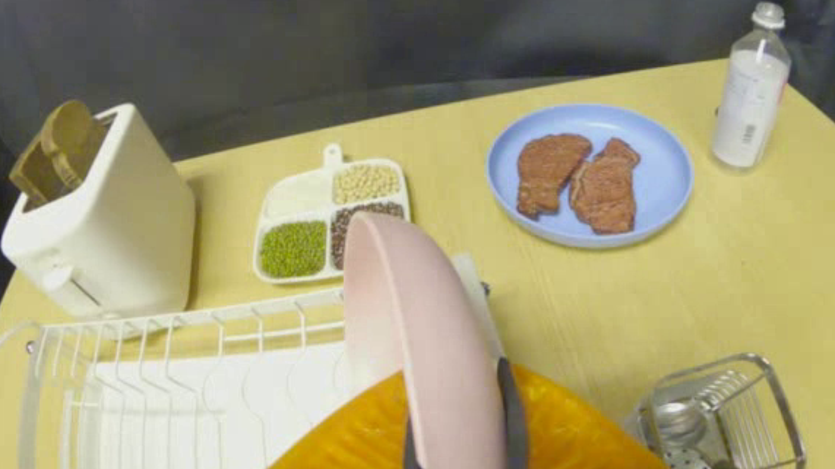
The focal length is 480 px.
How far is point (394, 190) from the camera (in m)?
0.466
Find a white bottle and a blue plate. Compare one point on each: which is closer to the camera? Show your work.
White bottle: pixel (756, 60), depth ≈ 36.3 cm
Blue plate: pixel (666, 170), depth ≈ 44.9 cm
Depths: 36.3 < 44.9
Answer: white bottle
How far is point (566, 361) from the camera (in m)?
0.314
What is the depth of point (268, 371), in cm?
31.2
